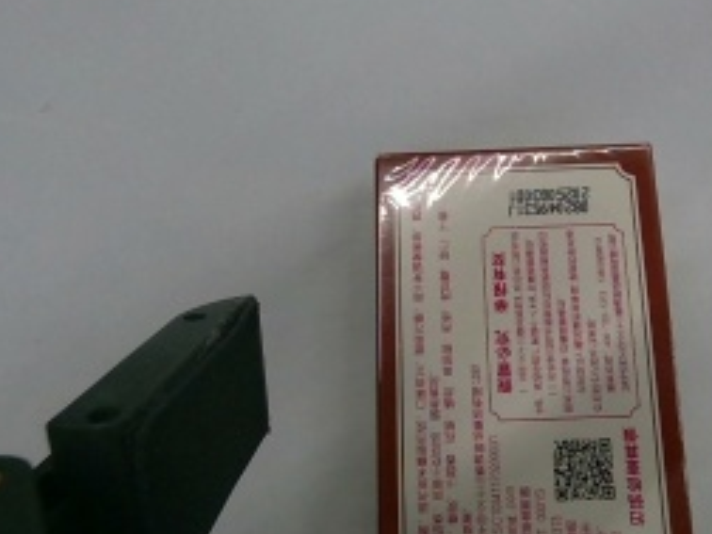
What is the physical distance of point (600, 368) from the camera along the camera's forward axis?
11.4 centimetres

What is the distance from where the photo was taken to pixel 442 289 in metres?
0.125

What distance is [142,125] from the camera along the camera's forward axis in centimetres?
17.5

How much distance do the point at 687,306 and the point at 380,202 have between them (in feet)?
0.256

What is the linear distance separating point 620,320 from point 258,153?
101 millimetres

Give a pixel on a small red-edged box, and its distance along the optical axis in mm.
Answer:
[529, 391], 115 mm

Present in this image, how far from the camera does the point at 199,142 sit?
171 millimetres

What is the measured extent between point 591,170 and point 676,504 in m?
0.069

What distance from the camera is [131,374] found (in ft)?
0.256

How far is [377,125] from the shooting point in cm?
16.4

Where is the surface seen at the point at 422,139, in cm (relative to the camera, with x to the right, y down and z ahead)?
(1.8, -3.3, 16.0)

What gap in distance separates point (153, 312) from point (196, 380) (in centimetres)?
8.7

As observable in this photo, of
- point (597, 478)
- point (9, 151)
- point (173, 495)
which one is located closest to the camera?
point (173, 495)

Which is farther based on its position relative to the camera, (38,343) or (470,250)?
(38,343)

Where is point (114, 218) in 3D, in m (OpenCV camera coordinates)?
(-0.061, -0.012, 0.170)

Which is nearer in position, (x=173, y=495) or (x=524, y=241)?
(x=173, y=495)

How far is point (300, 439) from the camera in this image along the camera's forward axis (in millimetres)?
146

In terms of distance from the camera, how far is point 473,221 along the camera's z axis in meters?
0.128
